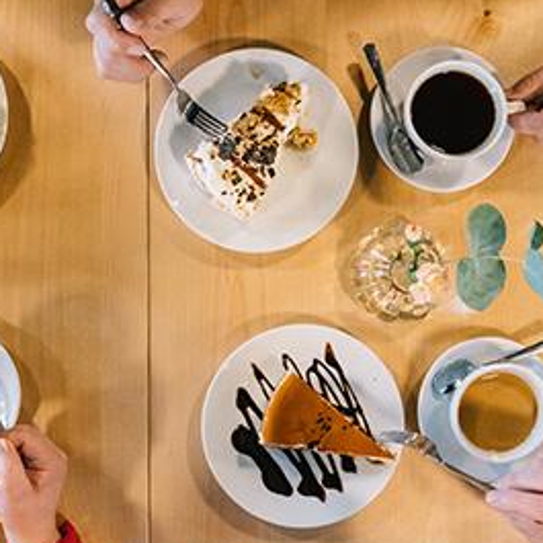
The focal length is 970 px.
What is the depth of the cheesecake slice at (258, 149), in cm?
133.8
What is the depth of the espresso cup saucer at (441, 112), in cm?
137.7
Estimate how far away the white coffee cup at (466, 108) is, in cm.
128.3
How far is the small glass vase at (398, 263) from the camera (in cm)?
138.3
